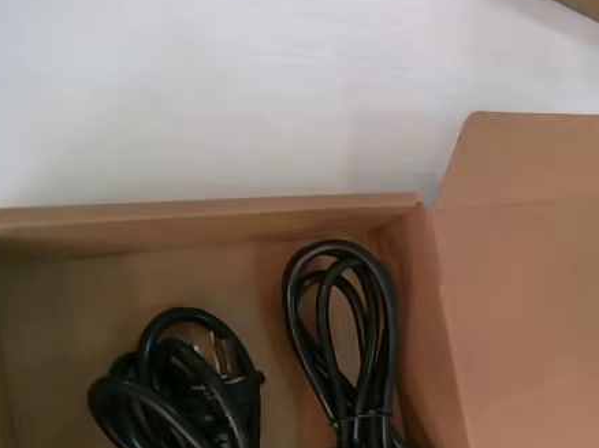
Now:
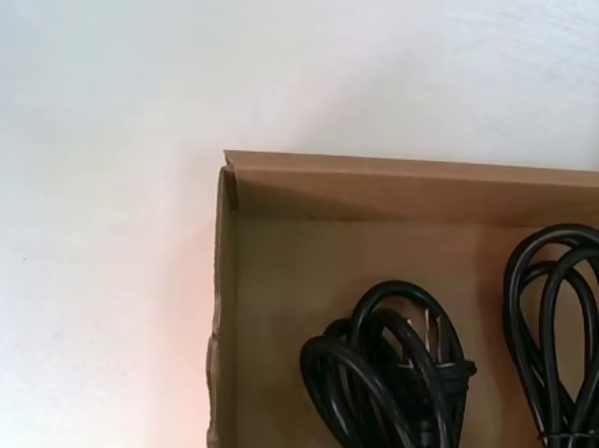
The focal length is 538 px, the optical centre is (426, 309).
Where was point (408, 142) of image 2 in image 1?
[223, 169]
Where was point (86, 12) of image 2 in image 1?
out of view
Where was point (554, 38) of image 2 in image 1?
[339, 66]
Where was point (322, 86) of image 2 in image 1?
[129, 121]
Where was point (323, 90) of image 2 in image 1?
[131, 125]
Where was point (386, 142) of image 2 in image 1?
[202, 171]
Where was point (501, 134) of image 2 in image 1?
[305, 154]
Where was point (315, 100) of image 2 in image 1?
[125, 135]
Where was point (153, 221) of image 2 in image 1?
out of view
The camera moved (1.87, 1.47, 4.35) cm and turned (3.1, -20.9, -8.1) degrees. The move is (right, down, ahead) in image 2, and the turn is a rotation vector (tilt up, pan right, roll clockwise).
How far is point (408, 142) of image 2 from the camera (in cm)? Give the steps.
Same point in image 1: (223, 169)
Lens distortion: small
With the camera's turn undone = (223, 169) rotated by (-3.1, 20.9, 8.1) degrees = (447, 195)
Disparity in y = 195 - 142 = 53 px
Pixels from centre = 195 - 309 = -114 px
Depth = (focal length · move down - pixels from centre · move ahead) / disparity = (538 · 1.47 - (-114) · 4.35) / 53 = (790.86 - (-495.9)) / 53 = 1286.76 / 53 = 24.3 cm
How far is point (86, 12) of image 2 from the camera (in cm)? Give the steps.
Same point in image 1: out of view, so can't triangulate
Depth by eye ≈ 21.6 cm
